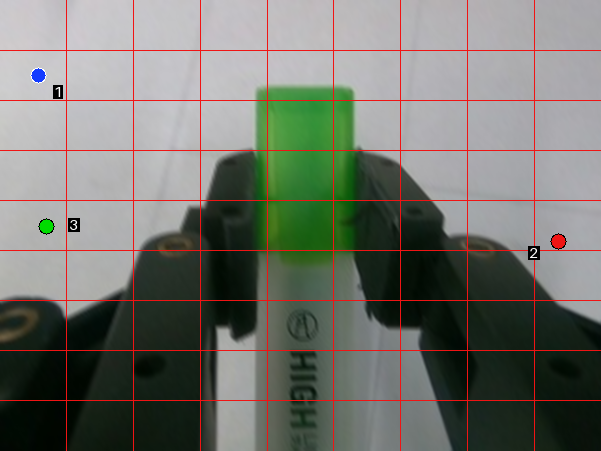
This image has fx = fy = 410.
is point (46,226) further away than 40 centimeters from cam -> No
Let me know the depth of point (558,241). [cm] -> 16.6 centimeters
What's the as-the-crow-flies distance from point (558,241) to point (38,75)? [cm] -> 23.2 centimeters
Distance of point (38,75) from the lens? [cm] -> 17.5 centimeters
